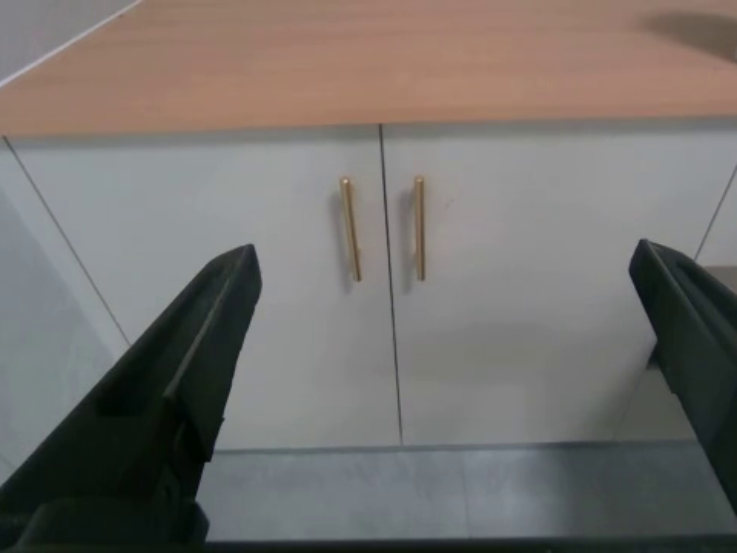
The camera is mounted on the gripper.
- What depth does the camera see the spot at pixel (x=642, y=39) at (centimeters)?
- 63.3 cm.
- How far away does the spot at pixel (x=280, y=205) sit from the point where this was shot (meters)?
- 0.579 m.
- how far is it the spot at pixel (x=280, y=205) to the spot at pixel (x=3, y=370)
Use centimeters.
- 35.0 cm.
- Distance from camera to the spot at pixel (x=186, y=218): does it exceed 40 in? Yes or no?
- No.
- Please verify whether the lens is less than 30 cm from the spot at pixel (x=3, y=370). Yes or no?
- No.
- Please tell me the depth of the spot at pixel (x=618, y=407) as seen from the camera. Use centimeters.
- 84.8 cm.
